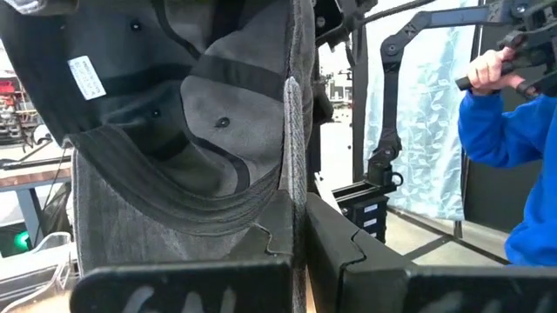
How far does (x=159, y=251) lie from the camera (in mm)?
161

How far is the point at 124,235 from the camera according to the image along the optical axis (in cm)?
16.0

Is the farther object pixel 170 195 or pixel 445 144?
pixel 445 144

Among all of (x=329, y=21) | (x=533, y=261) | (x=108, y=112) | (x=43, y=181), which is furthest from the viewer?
(x=43, y=181)

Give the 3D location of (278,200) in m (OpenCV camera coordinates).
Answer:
(-0.001, 0.014, 0.096)

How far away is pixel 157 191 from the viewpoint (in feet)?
0.568

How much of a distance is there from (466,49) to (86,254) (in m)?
2.467

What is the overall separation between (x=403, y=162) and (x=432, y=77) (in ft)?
2.456

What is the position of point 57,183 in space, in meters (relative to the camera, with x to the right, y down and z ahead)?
(-1.083, 0.115, 1.352)

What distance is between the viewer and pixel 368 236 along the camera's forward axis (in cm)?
7.1

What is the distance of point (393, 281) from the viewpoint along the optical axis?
0.039m

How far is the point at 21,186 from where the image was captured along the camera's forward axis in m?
1.288

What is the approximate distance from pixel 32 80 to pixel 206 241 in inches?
5.26

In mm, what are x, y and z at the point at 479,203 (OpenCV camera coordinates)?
(1519, 342, 2134)

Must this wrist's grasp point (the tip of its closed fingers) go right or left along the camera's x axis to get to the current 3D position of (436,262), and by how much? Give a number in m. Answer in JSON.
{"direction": "right", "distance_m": 1.037}

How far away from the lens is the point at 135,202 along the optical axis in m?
0.164

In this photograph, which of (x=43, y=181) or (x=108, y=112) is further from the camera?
(x=43, y=181)

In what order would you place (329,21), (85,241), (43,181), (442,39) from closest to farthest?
(85,241) < (329,21) < (43,181) < (442,39)

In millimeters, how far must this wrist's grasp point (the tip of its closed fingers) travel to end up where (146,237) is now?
105

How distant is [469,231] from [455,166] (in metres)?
0.522

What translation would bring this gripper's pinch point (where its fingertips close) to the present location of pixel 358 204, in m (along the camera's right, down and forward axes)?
(0.202, 0.105, 0.660)

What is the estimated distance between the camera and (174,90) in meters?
0.191

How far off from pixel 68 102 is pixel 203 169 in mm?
89

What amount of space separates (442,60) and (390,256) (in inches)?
98.51

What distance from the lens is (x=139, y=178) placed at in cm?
17.2

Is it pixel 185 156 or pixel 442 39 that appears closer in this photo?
pixel 185 156

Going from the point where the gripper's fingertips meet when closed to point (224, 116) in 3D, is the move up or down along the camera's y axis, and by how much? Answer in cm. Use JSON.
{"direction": "up", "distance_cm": 4.7}
